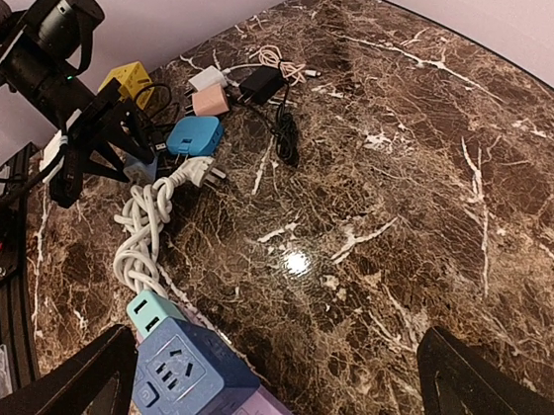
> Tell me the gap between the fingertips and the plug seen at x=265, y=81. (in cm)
36.9 cm
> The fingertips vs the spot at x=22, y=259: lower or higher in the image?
lower
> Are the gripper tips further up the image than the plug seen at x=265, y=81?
no
